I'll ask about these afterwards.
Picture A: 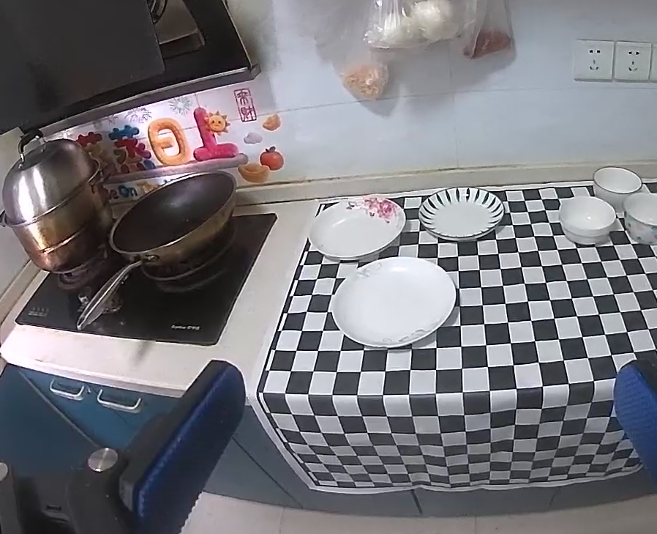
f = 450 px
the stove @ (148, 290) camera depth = 942 mm
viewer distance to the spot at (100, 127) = 1084 mm
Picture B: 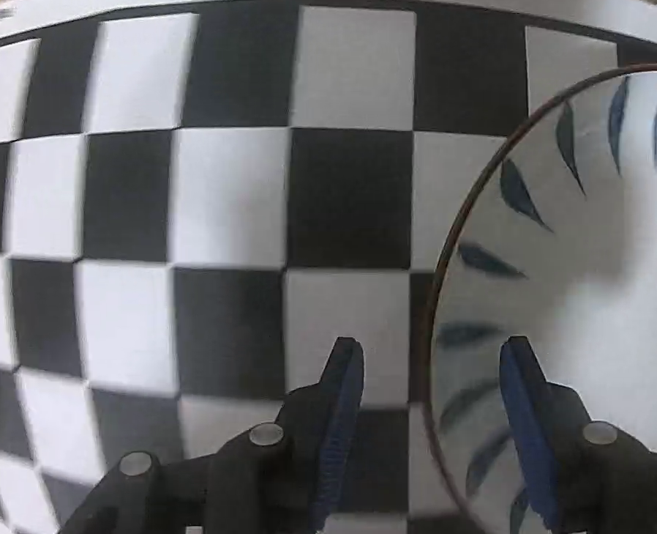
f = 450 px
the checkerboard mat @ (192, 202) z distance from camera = 145 mm
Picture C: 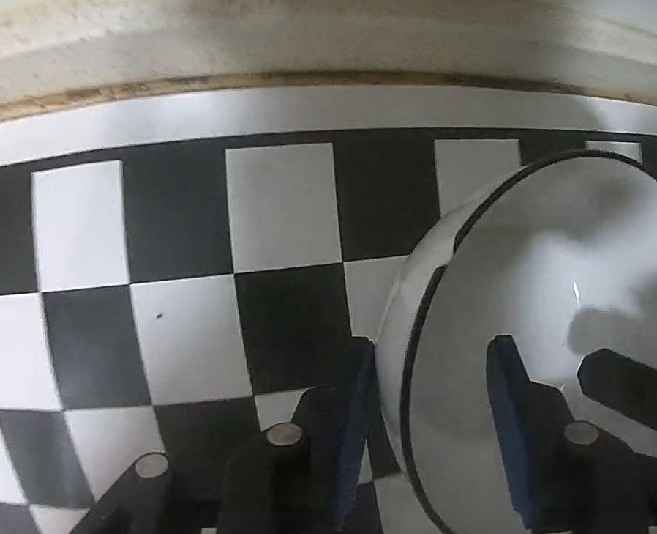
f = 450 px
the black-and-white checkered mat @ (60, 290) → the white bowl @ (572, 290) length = 198 mm
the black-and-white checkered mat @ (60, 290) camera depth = 151 mm
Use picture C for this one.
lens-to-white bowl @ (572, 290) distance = 153 mm
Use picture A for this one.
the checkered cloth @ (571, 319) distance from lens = 618 mm
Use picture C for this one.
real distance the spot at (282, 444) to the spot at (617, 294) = 140 mm
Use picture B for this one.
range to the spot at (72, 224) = 149 mm
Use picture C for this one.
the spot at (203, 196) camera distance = 157 mm
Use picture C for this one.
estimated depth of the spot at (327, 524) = 72 mm
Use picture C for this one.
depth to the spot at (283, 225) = 162 mm
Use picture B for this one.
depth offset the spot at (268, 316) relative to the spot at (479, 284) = 23 mm
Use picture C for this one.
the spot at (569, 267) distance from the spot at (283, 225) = 108 mm
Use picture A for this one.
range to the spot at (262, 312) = 812 mm
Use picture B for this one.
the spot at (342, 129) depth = 143 mm
